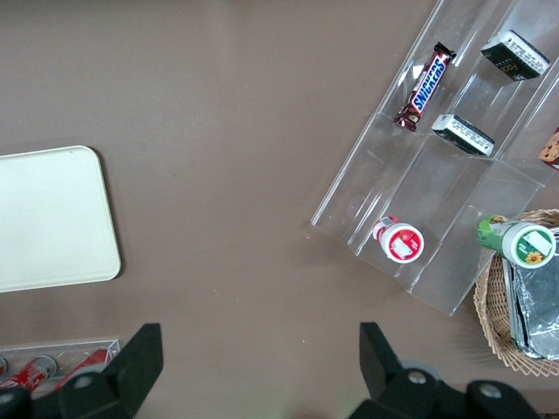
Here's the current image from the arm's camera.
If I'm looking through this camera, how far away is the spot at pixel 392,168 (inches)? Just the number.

23.3

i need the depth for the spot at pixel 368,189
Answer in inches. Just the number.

23.6

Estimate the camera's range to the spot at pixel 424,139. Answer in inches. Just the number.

22.4

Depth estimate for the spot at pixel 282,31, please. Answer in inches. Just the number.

22.4

